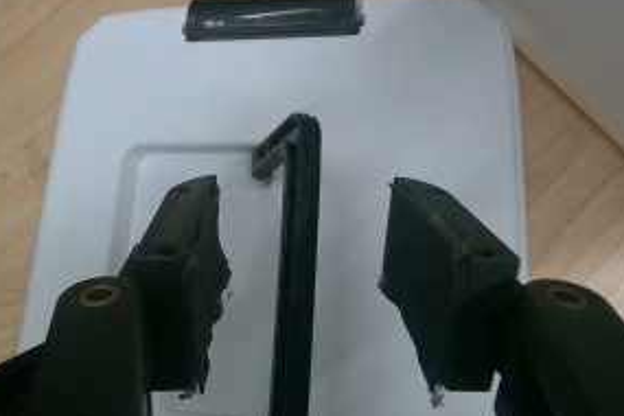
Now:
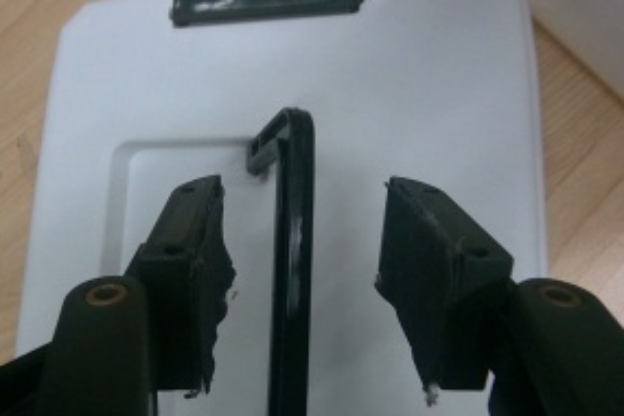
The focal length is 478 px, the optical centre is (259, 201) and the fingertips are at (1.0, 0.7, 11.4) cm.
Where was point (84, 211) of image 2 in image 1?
[91, 212]
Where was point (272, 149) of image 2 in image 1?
[280, 152]
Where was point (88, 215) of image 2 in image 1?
[95, 216]
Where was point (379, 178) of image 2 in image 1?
[379, 182]
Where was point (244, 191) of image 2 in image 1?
[248, 194]
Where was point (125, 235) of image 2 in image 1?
[131, 236]
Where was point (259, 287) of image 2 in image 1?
[263, 286]
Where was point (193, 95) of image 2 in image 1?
[203, 104]
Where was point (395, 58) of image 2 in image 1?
[391, 76]
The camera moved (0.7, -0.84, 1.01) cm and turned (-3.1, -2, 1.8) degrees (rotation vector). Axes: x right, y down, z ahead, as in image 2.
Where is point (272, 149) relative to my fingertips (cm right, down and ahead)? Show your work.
In image 1: (280, 152)
Lens distortion: small
Corrected for the turn = (280, 152) rotated by (3.1, 2, -1.8) degrees = (295, 125)
Parallax in y = 125 − 149 = -24 px
Pixels from centre = 125 − 201 = -76 px
Depth = (focal length × move down − pixels from centre × move ahead) / parallax = (478 × (-0.84) − (-76) × 1.01) / (-24) = (-401.52 − (-76.76)) / (-24) = -324.76 / (-24) = 13.5 cm
Right of the camera = (x − centre x) × depth / focal length = (272 − 259) × 13.5 / 478 = 0.4 cm
Down from the camera = (y − centre y) × depth / focal length = (149 − 201) × 13.5 / 478 = -1.5 cm
From the fingertips = (right, down, depth) − fingertips = (0.4, -1.5, 13.5) − (1.0, 0.7, 11.4) = (-0.6, -2.2, 2.1) cm
Between the fingers? no
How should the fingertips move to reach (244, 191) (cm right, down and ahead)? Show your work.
In image 1: (248, 194)
Lens distortion: small
Corrected for the turn = (248, 194) rotated by (3.1, 2, -1.8) degrees = (264, 168)
Parallax in y = 168 − 191 = -23 px
Pixels from centre = 168 − 201 = -33 px
Depth = (focal length × move down − pixels from centre × move ahead) / parallax = (478 × (-0.84) − (-33) × 1.01) / (-23) = (-401.52 − (-33.33)) / (-23) = -368.19 / (-23) = 16.0 cm
Right of the camera = (x − centre x) × depth / focal length = (244 − 259) × 16.0 / 478 = -0.5 cm
Down from the camera = (y − centre y) × depth / focal length = (191 − 201) × 16.0 / 478 = -0.3 cm
From the fingertips = (right, down, depth) − fingertips = (-0.5, -0.3, 16.0) − (1.0, 0.7, 11.4) = (-1.5, -1.0, 4.6) cm
Between the fingers? no
